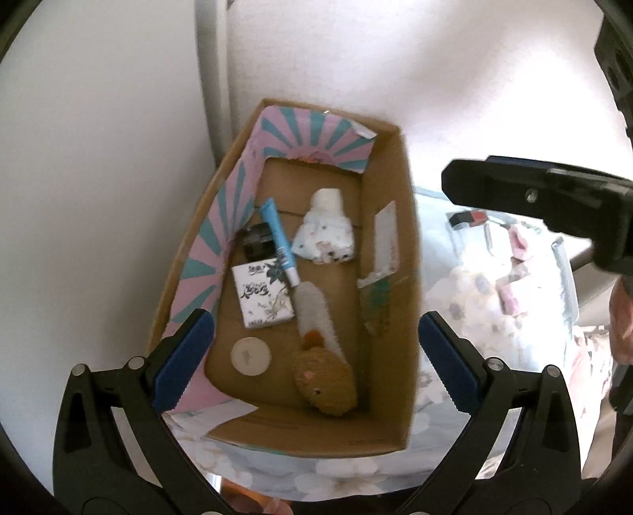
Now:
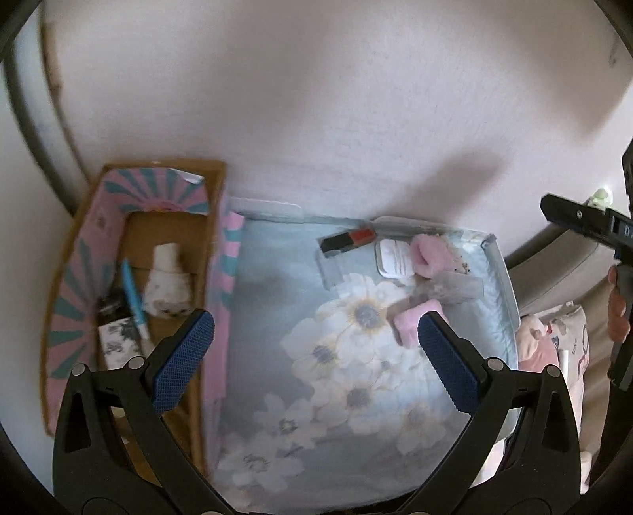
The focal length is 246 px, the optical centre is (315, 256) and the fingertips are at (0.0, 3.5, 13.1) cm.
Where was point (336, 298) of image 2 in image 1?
[462, 265]
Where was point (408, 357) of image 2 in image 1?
[508, 324]
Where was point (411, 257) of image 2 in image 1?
[510, 242]
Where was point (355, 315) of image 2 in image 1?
[475, 282]
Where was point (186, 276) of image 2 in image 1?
[349, 223]
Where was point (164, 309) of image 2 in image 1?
[329, 252]
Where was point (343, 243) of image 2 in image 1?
[466, 219]
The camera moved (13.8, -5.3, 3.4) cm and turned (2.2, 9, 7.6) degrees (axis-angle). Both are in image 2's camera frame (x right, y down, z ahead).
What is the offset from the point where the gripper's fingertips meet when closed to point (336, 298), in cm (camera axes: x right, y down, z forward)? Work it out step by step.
In image 1: (462, 265)
Lens distortion: too large to triangulate
Estimated depth ~ 30.4 cm
Right of the camera ~ 2.7 cm
Down from the camera ~ 5.3 cm
Offset = (right, down, depth) - fingertips = (2.7, 5.3, 30.4) - (0.0, 3.5, 13.1) = (2.7, 1.8, 17.3) cm
Between the fingers? no
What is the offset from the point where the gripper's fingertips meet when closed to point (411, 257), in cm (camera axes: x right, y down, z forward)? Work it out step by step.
In image 1: (510, 242)
Lens distortion: too large to triangulate
Estimated depth ~ 34.3 cm
Right of the camera ~ 14.3 cm
Down from the camera ~ 0.1 cm
Offset = (right, down, depth) - fingertips = (14.3, 0.1, 34.3) - (0.0, 3.5, 13.1) = (14.3, -3.4, 21.2) cm
Between the fingers? no
